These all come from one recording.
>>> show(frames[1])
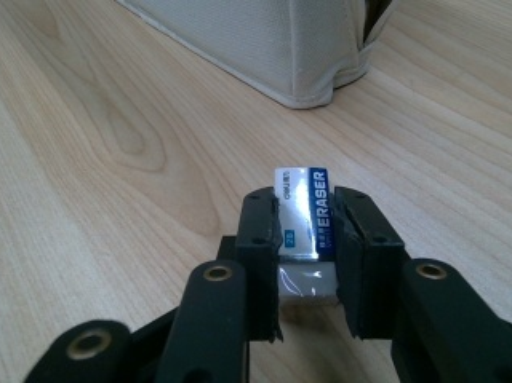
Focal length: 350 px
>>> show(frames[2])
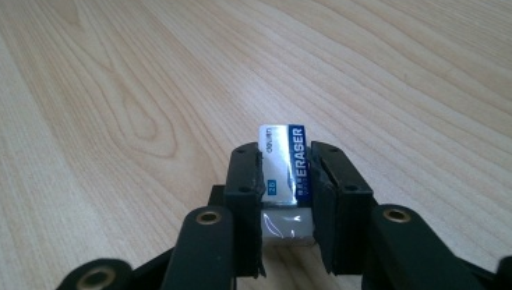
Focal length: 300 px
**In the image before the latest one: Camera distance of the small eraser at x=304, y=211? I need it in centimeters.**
9.0 centimetres

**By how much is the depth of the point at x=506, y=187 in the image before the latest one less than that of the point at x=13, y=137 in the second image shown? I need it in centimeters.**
2.5 centimetres

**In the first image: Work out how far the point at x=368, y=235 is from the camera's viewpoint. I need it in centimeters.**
6.9 centimetres

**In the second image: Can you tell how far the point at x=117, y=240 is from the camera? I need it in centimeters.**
10.9 centimetres

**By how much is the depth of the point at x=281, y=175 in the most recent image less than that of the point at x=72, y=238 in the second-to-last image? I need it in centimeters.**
3.7 centimetres

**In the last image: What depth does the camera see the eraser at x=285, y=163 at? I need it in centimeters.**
9.0 centimetres

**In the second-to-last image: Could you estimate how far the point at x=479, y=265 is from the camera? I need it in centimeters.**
10.2 centimetres

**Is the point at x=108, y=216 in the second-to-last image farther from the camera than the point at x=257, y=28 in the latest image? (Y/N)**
N

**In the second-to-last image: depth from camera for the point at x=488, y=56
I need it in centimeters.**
14.7 centimetres

